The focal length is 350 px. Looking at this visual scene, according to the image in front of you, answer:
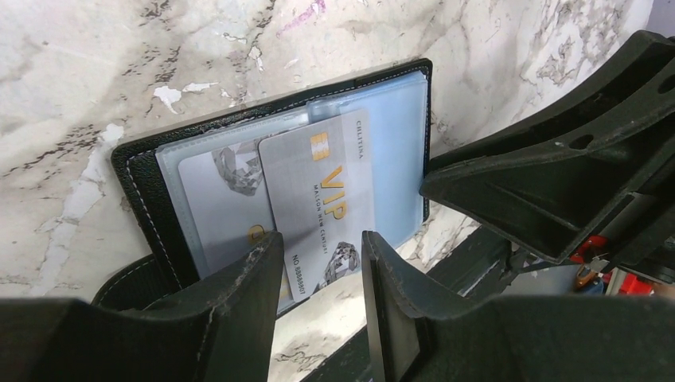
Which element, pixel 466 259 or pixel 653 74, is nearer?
pixel 653 74

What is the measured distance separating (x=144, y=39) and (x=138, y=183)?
44mm

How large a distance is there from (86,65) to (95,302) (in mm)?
77

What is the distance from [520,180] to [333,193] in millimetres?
94

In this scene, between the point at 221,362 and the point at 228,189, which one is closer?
the point at 221,362

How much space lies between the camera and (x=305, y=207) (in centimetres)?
15.2

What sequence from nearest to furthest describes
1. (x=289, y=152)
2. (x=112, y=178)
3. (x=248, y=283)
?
(x=248, y=283), (x=112, y=178), (x=289, y=152)

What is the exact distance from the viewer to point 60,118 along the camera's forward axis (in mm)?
97

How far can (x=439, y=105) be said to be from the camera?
21.3 centimetres

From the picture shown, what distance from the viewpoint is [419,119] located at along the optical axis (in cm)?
19.0

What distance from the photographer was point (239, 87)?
0.419 feet

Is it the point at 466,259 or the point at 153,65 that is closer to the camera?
the point at 153,65

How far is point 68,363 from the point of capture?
0.034m

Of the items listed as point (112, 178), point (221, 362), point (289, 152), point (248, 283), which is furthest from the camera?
point (289, 152)

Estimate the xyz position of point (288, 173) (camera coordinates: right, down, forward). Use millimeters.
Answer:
(-21, -9, 141)

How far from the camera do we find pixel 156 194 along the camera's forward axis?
0.115 metres

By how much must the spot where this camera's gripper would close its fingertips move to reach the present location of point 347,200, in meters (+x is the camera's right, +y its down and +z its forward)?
(0.010, -0.016, 0.019)

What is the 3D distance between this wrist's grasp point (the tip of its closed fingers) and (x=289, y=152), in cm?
4.0

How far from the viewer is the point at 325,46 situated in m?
0.146

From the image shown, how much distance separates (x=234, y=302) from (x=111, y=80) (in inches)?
3.06

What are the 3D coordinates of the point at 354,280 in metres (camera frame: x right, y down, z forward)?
(0.008, 0.052, 0.211)

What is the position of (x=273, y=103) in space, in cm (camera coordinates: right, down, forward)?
(-2.7, -3.6, 13.6)

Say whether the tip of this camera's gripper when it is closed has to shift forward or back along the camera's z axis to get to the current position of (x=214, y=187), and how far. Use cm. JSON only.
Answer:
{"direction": "back", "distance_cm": 2.5}

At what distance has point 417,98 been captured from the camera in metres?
0.182

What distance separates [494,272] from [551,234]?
0.199 m

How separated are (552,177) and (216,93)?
15.3 cm

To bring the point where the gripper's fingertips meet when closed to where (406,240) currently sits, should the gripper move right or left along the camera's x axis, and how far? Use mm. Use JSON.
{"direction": "right", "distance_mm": 49}
